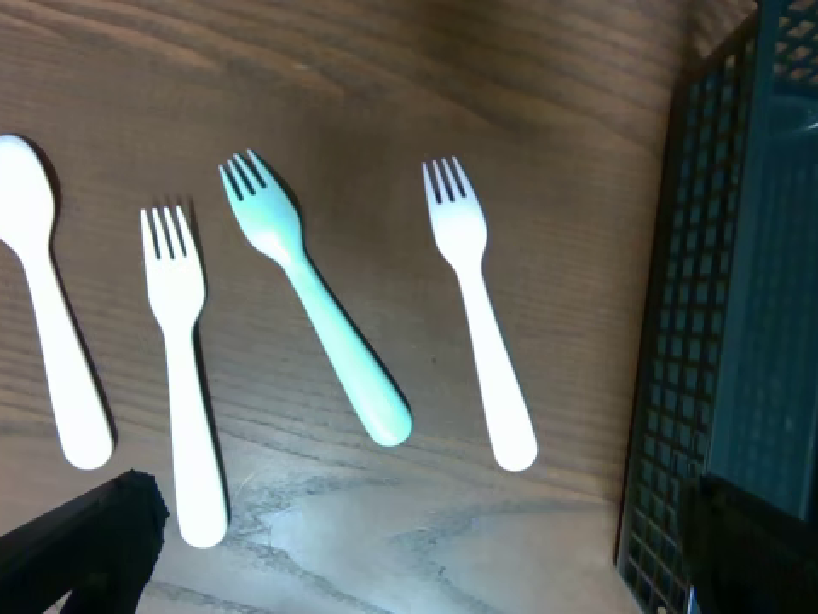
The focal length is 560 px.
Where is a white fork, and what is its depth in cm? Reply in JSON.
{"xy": [174, 280], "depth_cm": 26.1}
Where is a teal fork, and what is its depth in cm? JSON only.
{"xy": [264, 212], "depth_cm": 25.8}
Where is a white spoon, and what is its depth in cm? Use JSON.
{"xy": [11, 186], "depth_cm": 25.4}
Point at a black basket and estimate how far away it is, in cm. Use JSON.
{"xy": [794, 391], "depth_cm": 28.9}
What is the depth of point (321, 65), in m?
0.270
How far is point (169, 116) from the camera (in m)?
0.264
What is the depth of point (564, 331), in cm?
28.2
